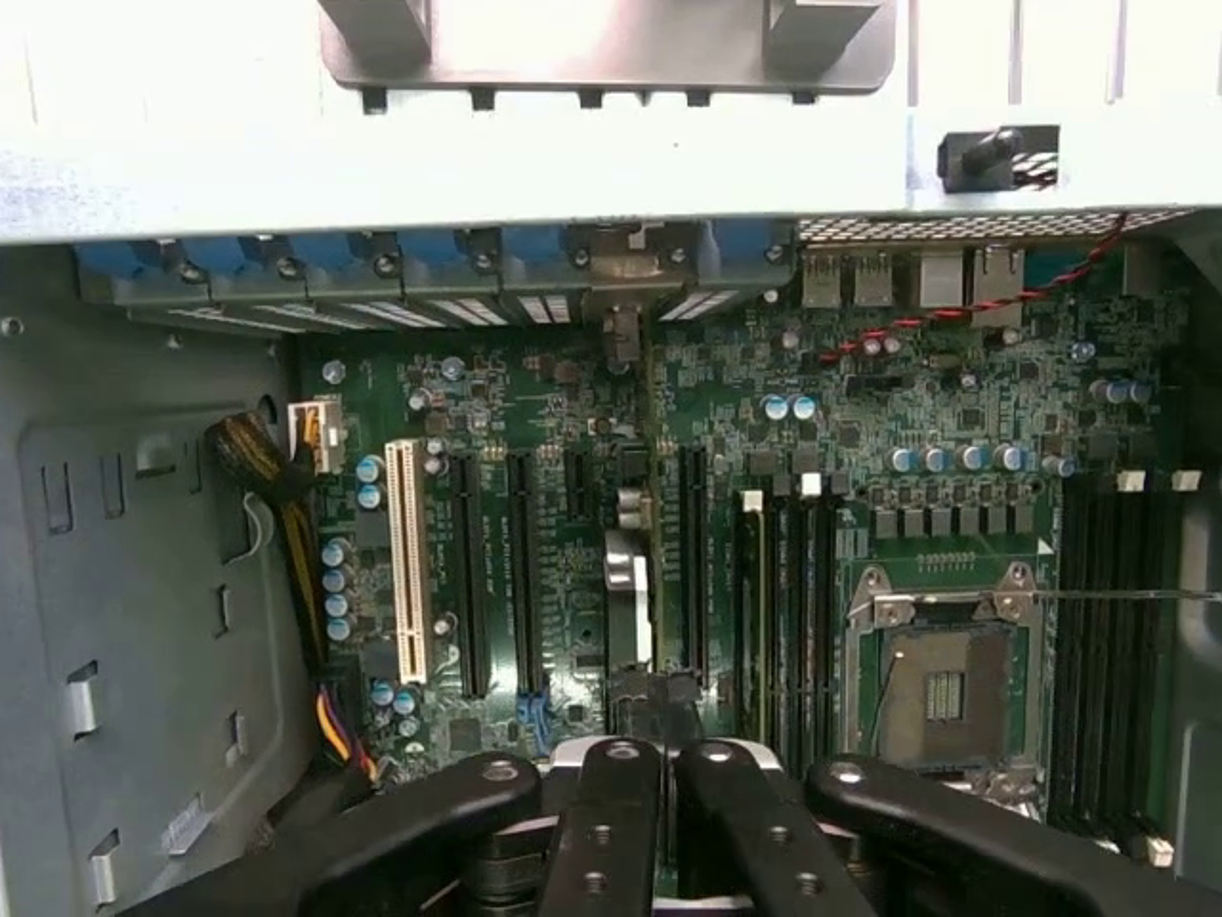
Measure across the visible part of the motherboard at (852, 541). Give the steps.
Actual size ≈ 32.0 cm
Opposite edges: (320, 525), (1173, 552)
Size in the image = √((1173 − 320)² + (552 − 525)²) = 853 px
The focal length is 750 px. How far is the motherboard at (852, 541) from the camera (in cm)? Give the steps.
Depth = focal length × actual size / size in the image = 750 × 32.0 / 853 = 28.1 cm
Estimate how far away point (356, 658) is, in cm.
27.3
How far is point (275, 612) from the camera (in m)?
0.251
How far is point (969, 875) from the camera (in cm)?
8.7
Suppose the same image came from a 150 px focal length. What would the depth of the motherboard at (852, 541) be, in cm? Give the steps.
Depth = focal length × actual size / size in the image = 150 × 32.0 / 853 = 5.6 cm
